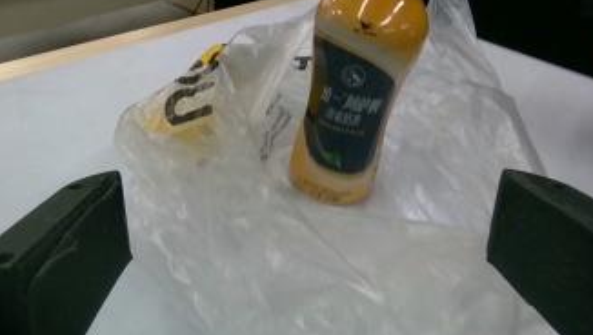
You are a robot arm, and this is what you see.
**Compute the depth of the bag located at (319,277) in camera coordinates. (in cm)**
The depth is 23.2 centimetres.

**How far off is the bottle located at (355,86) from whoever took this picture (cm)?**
The bottle located at (355,86) sits about 21.3 centimetres away.

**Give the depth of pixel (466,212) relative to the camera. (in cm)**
The depth is 29.3 centimetres.

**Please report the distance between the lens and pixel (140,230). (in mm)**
I'd say 234 millimetres.

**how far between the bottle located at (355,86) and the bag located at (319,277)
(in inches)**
Roughly 4.3 inches.

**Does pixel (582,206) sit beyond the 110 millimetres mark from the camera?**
No

